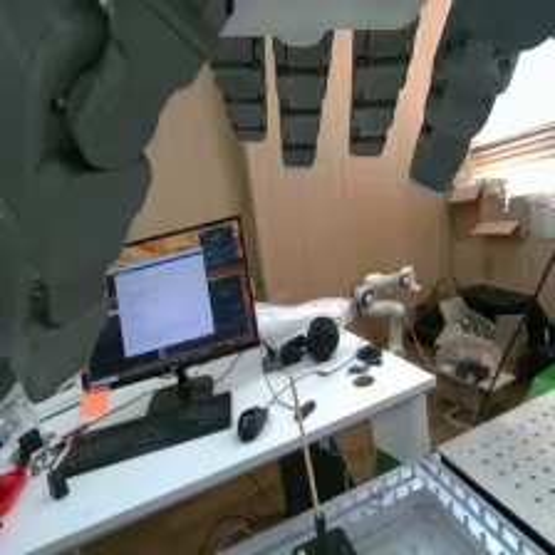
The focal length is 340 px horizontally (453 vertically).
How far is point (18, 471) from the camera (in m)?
0.821
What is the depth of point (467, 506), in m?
0.424
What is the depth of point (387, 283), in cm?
281.1
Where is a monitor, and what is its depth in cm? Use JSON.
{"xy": [182, 298], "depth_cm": 104.9}
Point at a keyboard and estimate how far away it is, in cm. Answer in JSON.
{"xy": [152, 432], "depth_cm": 88.3}
